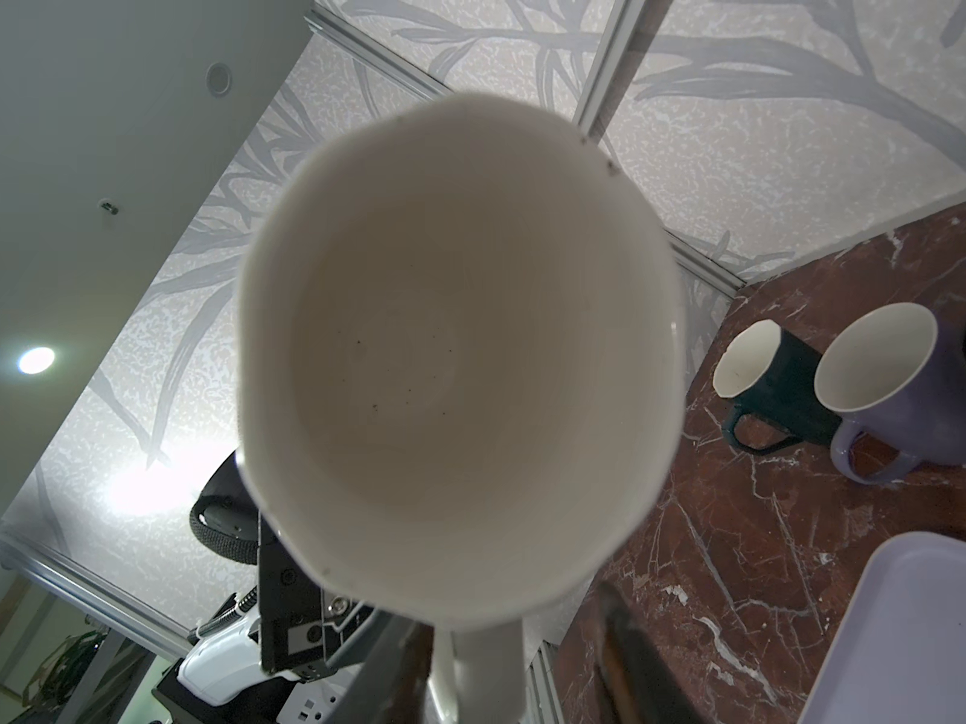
Pulling the purple mug near [902, 390] toward the side edge of the photo it's closest to: right or left?
right
Does the right side of the frame lie nearer to the handle near [902, 466] than the left side does?
yes
In the camera's view, which direction should the gripper travel to reach the handle near [902, 466], right or left?
right
